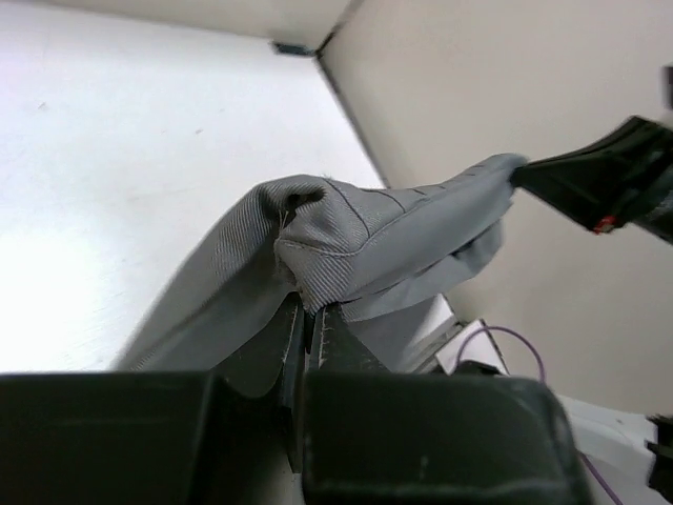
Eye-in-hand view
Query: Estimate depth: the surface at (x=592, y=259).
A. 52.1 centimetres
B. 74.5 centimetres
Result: B
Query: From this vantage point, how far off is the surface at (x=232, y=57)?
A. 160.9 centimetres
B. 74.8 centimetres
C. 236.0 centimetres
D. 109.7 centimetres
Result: B
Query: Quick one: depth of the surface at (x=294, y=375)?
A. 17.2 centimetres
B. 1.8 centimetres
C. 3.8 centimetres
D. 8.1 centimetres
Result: D
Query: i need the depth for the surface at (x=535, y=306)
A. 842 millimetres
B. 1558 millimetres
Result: A
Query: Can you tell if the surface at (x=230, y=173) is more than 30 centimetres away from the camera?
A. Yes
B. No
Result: A
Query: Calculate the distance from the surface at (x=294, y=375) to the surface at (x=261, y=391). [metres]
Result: 0.020 metres
